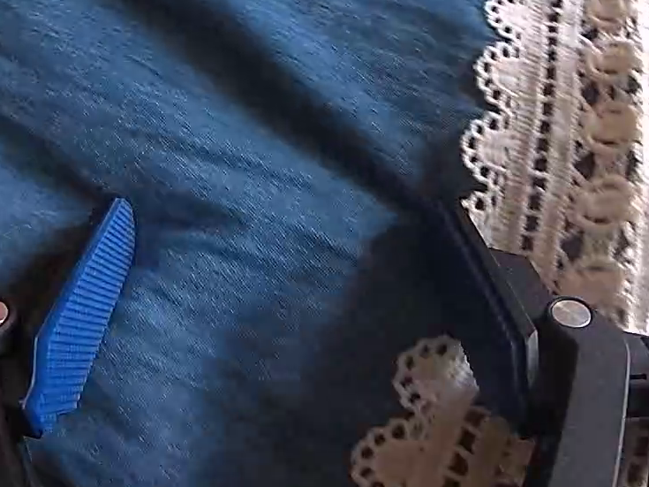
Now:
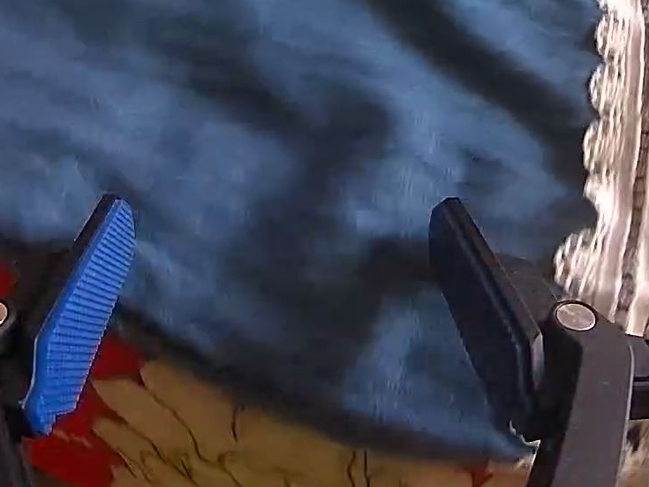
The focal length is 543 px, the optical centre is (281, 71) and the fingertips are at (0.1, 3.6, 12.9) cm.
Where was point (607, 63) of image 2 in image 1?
[490, 104]
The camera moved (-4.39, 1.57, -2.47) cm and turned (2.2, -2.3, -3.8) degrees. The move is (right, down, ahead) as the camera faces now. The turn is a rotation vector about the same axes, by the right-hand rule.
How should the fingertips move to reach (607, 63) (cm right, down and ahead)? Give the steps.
In image 1: (490, 104)
Lens distortion: too large to triangulate
Estimated depth ≈ 14.2 cm
Right of the camera ≈ 9.8 cm
Down from the camera ≈ -0.2 cm
Offset = (right, down, depth) - fingertips = (9.8, -0.2, 14.2) - (0.1, 3.6, 12.9) = (9.7, -3.8, 1.3) cm
Is that point where the fingertips would close? no
